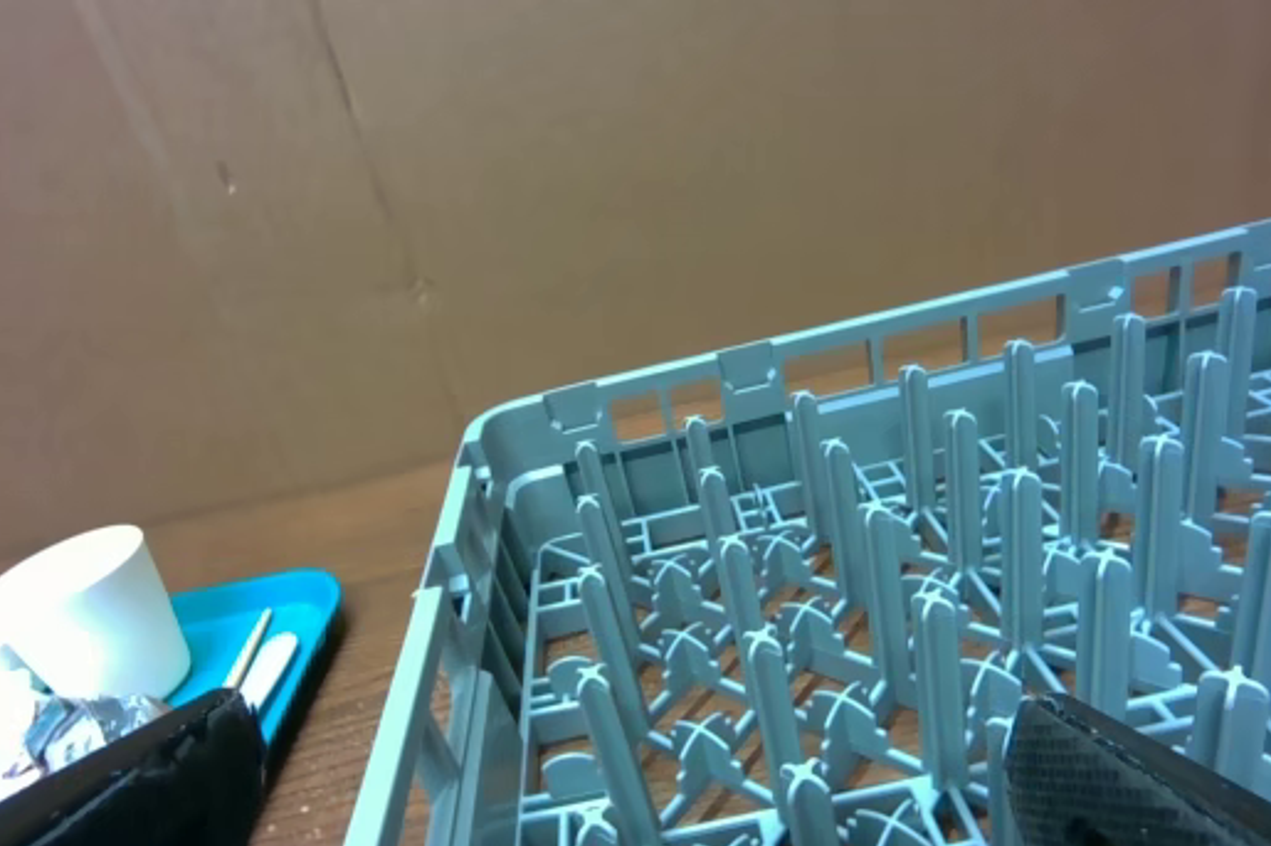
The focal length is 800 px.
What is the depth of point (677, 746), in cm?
29.9
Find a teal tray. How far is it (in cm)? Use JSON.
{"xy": [215, 607], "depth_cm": 49.7}
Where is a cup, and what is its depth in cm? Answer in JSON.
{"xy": [95, 640], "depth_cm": 40.3}
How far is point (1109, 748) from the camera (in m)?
0.077
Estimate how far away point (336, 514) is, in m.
0.603
